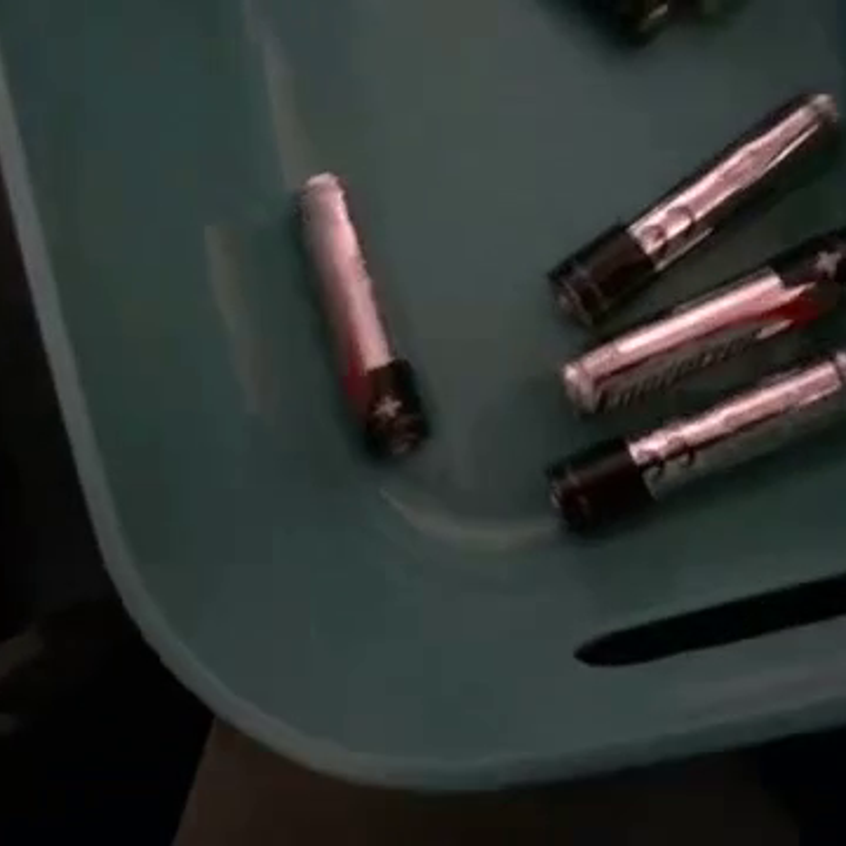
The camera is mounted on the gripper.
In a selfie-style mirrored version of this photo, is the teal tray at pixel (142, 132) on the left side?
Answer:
no
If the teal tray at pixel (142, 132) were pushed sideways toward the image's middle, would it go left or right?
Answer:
right
